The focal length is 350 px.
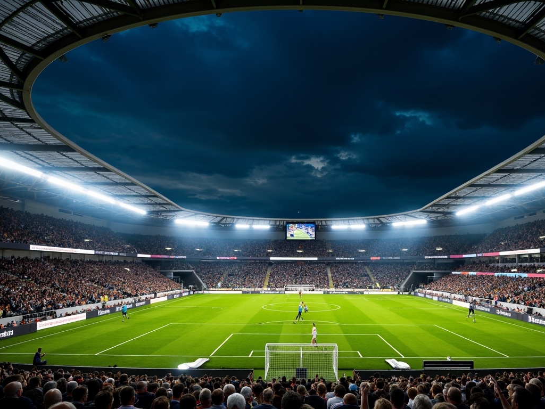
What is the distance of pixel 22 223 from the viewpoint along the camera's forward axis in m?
42.3

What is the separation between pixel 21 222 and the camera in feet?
139

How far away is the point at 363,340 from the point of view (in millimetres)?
25631

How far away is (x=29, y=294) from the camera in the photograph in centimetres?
3348

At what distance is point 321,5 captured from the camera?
1378 cm

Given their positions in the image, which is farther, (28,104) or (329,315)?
(329,315)

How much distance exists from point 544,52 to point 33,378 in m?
22.3

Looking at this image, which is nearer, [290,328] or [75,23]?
[75,23]

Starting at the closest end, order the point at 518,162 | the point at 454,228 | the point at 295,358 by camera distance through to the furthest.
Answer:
the point at 295,358 < the point at 518,162 < the point at 454,228

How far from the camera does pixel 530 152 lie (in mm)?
26338

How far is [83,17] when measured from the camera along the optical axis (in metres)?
15.3

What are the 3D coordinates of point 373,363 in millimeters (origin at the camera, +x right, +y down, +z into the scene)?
(5806, 9076, 19455)

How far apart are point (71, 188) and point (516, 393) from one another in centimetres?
4725

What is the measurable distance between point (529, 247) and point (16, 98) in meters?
56.7

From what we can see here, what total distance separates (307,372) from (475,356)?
36.6 ft

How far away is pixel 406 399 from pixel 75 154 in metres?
31.5

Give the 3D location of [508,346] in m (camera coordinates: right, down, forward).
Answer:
(16.62, 9.98, 23.35)

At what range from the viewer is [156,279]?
209ft

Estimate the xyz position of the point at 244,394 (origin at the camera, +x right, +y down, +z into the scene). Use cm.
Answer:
(-64, 454, 838)

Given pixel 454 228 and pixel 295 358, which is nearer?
pixel 295 358

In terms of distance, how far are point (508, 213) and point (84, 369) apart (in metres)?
65.9

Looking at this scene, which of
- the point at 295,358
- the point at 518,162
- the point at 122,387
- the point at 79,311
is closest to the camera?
the point at 122,387

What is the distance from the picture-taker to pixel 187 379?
12.3 meters
